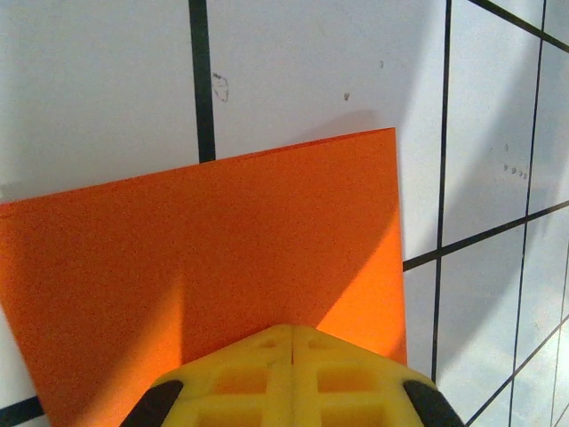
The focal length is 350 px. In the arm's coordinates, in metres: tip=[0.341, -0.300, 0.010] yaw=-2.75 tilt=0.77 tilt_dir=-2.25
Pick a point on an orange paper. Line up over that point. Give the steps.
Orange paper: pixel (131, 277)
Going straight down, the gripper lands at: (285, 342)
Offset right in the image ≈ -0.039 m
Offset up in the image ≈ 0.026 m
Image right, in the arm's axes = (cos(yaw), sin(yaw)) = (cos(-2.75), sin(-2.75)) = (-0.924, -0.382)
Image up, in the arm's axes = (-sin(yaw), cos(yaw)) = (0.382, -0.924)
Move = offset right × image right + offset up × image up = -0.039 × (-0.924, -0.382) + 0.026 × (0.382, -0.924) = (0.046, -0.009) m
Goal = tip + move = (0.341, -0.300) + (0.046, -0.009) = (0.387, -0.309) m
Distance to move = √(0.046² + (-0.009)²) = 0.047 m
Lined up before moving (within 0.02 m)? 0.047 ≥ 0.02, so no
